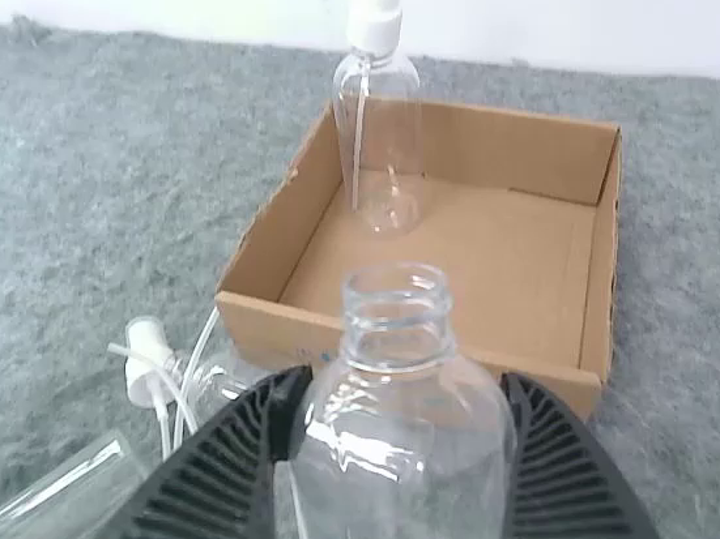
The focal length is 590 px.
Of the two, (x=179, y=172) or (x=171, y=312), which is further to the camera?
(x=179, y=172)

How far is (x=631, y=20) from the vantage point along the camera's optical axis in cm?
39.8

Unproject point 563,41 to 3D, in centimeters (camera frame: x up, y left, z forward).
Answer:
(16.7, -14.8, 42.1)

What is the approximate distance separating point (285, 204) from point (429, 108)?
0.097m

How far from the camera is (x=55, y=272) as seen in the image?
0.335 meters

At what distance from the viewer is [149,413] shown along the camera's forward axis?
274 mm

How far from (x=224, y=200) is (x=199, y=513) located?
0.296 m

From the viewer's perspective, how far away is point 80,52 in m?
0.491

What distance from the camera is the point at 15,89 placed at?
46.1 cm

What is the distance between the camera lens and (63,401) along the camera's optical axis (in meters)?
0.282

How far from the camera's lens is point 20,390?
0.942 ft

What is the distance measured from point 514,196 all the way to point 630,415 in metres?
0.143

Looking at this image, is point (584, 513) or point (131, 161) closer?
point (584, 513)

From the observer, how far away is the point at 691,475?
240 mm

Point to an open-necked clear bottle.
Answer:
(397, 407)

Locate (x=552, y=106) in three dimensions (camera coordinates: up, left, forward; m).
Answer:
(0.115, -0.135, 0.407)

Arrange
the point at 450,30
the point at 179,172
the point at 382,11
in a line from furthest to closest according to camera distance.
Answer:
the point at 450,30 > the point at 179,172 > the point at 382,11

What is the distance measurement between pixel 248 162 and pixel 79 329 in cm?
14.5
